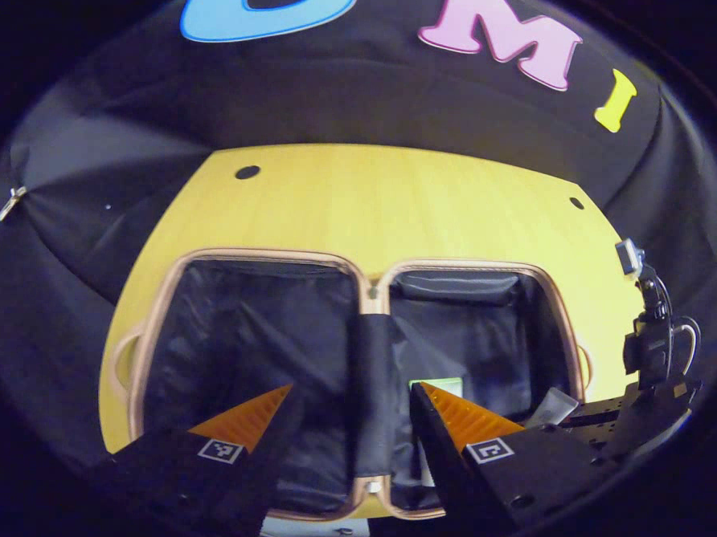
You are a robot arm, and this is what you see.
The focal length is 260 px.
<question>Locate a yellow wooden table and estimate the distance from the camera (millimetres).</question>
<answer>(366, 196), 439mm</answer>
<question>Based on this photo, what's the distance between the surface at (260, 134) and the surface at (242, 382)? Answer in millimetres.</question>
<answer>561mm</answer>
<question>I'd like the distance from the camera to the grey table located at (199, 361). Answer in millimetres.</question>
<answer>not visible</answer>
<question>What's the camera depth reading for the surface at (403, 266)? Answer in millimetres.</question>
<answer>272mm</answer>
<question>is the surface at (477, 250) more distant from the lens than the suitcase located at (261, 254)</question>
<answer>yes</answer>
